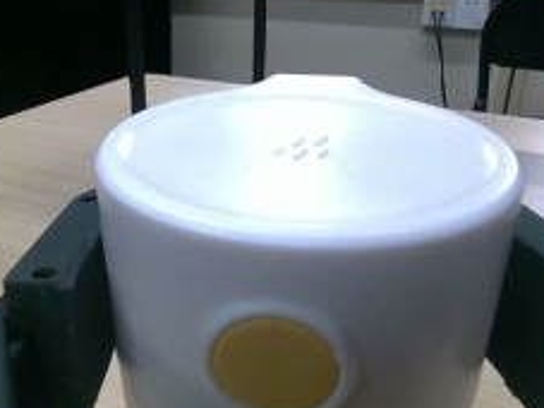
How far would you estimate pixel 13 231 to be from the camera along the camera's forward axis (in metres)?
0.34

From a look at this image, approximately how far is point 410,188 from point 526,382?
0.129 feet

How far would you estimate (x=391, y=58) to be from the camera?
1562mm

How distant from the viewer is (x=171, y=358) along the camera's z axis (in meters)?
0.07

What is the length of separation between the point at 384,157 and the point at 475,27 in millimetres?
1563

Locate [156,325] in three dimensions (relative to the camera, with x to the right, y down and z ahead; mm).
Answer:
(-15, 15, 66)

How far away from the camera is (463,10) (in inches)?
56.98

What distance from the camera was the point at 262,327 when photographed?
59 mm

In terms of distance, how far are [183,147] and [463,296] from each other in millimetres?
41

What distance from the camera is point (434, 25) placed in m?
1.49

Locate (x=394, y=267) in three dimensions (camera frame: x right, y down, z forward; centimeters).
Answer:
(1.3, 0.7, 5.7)

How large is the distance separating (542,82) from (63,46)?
53.99 inches

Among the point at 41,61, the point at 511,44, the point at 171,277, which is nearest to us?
the point at 171,277

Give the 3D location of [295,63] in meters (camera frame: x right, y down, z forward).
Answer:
(0.075, -0.452, 1.672)

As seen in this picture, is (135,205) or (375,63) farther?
(375,63)

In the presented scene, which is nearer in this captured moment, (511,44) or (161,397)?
(161,397)

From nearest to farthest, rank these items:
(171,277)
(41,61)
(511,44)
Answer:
(171,277)
(511,44)
(41,61)

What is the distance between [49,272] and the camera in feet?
0.23

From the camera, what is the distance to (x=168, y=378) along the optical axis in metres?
0.07

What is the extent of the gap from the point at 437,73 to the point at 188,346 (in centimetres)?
159.9

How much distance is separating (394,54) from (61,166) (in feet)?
4.29

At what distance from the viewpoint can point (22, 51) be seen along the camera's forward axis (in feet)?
4.89

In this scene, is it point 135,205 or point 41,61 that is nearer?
point 135,205
